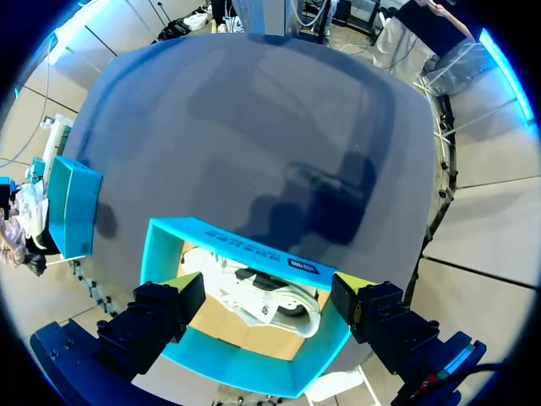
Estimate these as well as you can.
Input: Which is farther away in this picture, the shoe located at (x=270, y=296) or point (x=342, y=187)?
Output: I think point (x=342, y=187).
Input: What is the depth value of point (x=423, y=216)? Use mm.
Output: Approximately 357 mm.
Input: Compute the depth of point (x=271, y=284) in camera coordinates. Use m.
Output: It's about 0.30 m away.
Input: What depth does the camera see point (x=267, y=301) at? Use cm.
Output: 26 cm from the camera.
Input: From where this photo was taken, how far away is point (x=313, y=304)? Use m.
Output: Its depth is about 0.28 m.
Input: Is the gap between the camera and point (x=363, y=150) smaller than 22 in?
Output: yes
